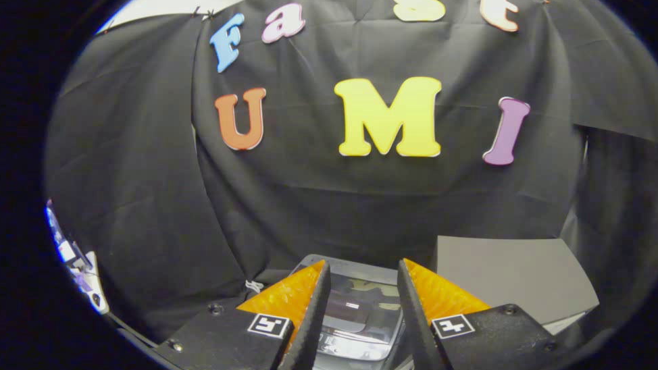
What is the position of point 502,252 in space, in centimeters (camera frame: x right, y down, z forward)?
(37.3, 18.1, 34.6)

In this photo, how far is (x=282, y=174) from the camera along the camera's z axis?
95.7 centimetres

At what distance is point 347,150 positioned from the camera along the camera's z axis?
2.570 feet

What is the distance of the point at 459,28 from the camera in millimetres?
458

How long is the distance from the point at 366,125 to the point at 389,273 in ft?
1.871

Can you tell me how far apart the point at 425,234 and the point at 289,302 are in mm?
875

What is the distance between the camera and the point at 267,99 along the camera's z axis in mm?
833

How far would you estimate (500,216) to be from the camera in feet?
2.206

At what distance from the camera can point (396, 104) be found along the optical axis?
25.72 inches

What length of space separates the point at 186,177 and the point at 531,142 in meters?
1.586

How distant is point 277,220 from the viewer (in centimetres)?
110.3

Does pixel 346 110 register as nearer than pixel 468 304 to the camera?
No

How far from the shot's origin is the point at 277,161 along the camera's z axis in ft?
3.071

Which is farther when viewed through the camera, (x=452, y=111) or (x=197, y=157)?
(x=197, y=157)

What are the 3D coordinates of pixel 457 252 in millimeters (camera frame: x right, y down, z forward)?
(276, 178, 397)

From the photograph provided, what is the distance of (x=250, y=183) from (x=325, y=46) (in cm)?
79.7

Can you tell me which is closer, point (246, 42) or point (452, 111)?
point (452, 111)

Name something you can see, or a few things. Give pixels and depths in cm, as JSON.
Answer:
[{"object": "flat grey board", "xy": [511, 276], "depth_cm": 27.0}]
